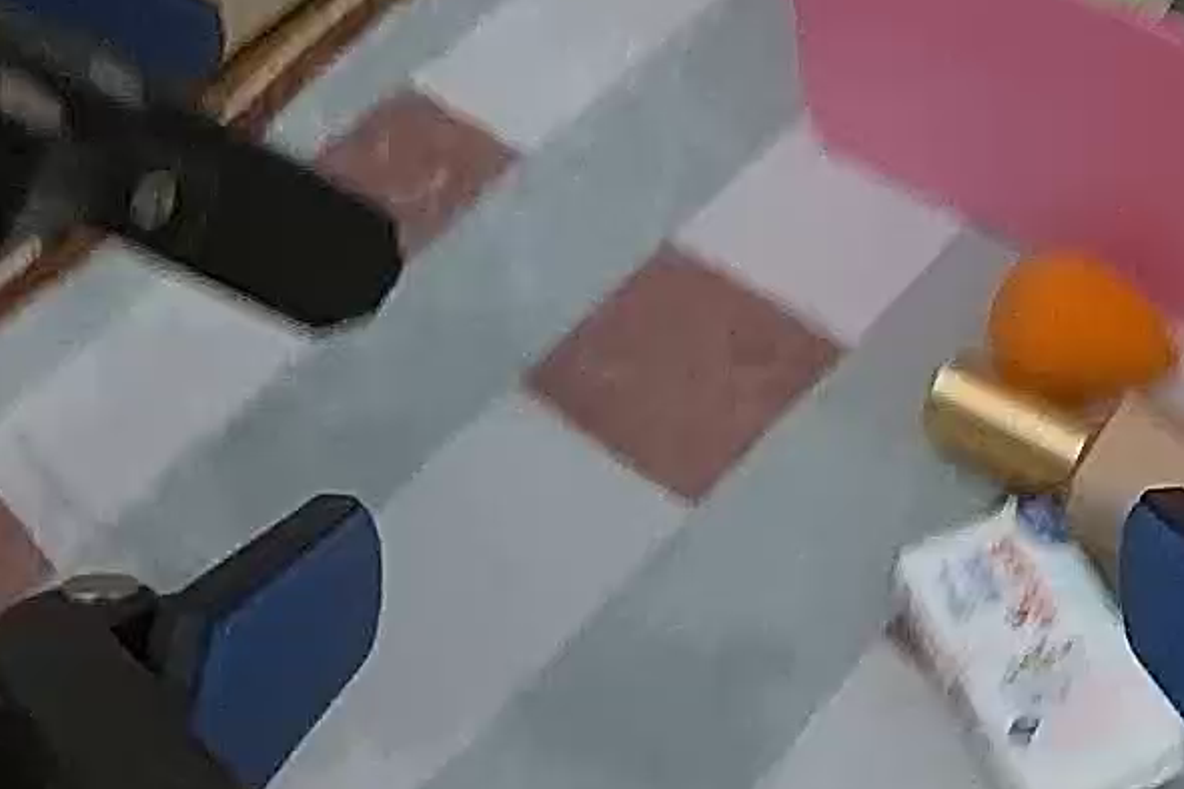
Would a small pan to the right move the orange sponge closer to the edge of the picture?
no
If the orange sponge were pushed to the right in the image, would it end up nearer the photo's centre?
no
